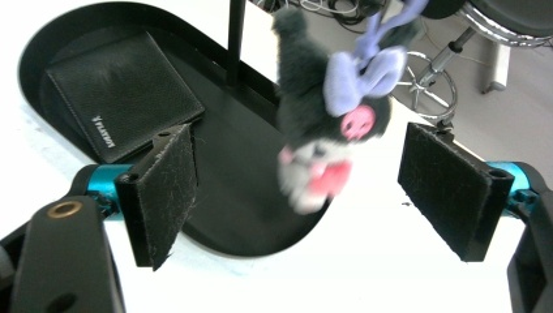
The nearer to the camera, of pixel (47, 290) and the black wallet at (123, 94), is pixel (47, 290).
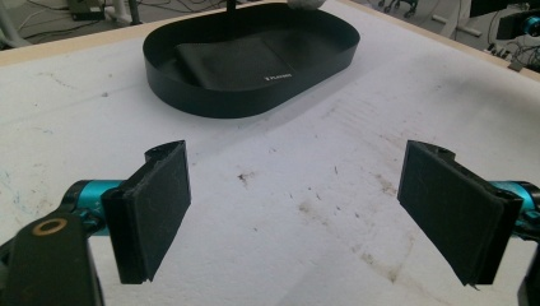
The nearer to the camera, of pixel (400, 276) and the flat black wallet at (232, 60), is pixel (400, 276).
